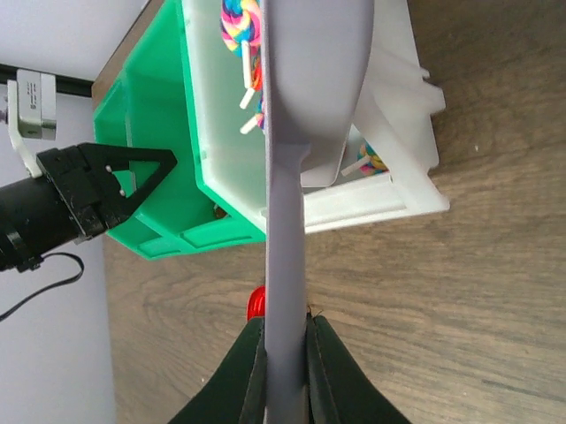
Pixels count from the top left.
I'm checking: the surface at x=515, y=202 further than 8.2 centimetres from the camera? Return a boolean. true
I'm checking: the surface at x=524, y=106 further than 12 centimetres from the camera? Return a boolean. true
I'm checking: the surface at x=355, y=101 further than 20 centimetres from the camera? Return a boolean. false
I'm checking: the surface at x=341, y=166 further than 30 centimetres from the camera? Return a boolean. false
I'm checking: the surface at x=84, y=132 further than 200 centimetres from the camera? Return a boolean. false
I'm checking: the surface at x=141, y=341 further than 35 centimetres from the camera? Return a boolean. true
